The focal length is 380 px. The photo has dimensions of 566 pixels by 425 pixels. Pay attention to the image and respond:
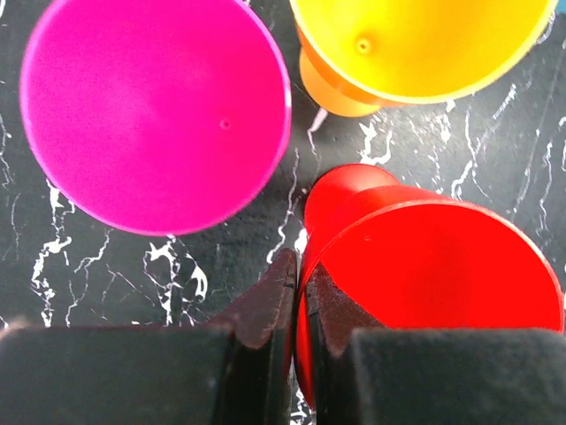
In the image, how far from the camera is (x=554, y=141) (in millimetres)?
271

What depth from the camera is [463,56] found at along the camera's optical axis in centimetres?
14.3

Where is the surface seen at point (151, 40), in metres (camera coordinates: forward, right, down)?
(0.151, -0.051, -0.067)

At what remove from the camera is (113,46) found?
5.61 inches

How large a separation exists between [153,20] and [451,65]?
0.376ft

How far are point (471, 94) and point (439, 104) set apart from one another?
0.024 m

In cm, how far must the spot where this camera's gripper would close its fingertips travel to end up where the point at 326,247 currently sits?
3.8

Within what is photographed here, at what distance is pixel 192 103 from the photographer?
214mm

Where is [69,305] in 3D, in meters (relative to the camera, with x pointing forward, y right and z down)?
(0.316, -0.172, 0.075)

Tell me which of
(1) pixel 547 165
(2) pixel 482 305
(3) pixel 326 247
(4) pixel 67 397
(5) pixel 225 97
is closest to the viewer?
(4) pixel 67 397

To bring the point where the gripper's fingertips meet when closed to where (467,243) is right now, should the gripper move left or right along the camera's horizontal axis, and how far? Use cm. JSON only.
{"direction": "right", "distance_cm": 6.3}

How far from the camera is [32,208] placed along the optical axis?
0.304m

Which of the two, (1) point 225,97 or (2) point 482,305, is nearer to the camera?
(2) point 482,305

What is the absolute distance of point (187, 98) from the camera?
209 mm

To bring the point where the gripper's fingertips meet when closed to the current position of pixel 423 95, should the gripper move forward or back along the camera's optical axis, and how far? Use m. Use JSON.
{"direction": "back", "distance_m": 0.026}

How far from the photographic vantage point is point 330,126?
279mm

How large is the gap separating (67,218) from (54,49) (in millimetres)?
210

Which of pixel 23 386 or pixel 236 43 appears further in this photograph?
pixel 236 43

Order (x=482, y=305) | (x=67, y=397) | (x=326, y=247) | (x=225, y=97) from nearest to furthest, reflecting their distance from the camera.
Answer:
(x=67, y=397)
(x=326, y=247)
(x=482, y=305)
(x=225, y=97)

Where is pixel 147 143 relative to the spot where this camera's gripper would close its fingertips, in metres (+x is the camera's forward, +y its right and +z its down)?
(0.030, -0.069, -0.050)

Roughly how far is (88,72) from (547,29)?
294 mm

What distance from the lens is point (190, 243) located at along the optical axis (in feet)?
0.988

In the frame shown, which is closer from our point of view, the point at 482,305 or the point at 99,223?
the point at 482,305

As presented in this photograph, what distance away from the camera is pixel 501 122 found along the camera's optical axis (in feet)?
0.889

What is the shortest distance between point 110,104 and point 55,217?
18.6cm

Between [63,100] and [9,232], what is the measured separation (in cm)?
22.8

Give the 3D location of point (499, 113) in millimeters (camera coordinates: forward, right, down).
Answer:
(270, 159, -72)
